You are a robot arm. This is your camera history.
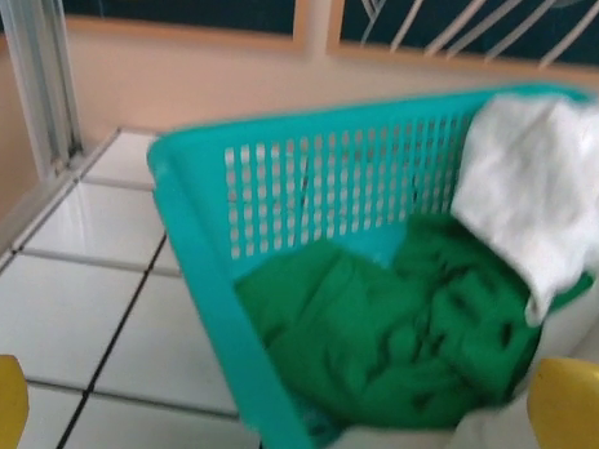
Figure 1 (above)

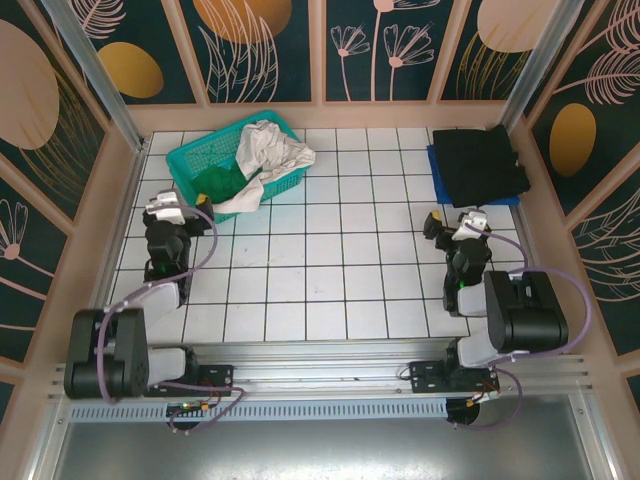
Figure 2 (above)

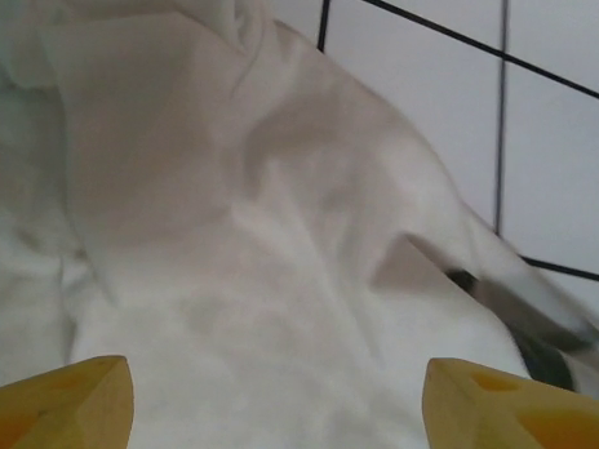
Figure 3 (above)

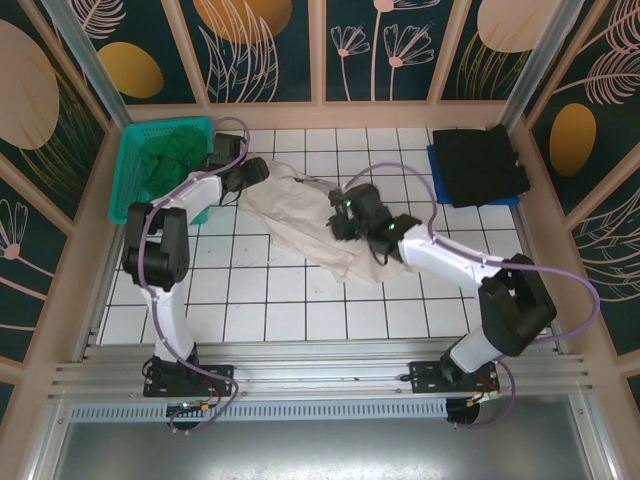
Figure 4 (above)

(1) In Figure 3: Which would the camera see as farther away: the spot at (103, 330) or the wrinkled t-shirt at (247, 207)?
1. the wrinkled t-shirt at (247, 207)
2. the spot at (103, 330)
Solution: 1
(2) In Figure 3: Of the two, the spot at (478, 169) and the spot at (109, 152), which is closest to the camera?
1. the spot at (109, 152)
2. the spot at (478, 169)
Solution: 1
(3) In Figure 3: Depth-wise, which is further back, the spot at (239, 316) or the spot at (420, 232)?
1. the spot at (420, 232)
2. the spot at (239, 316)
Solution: 1
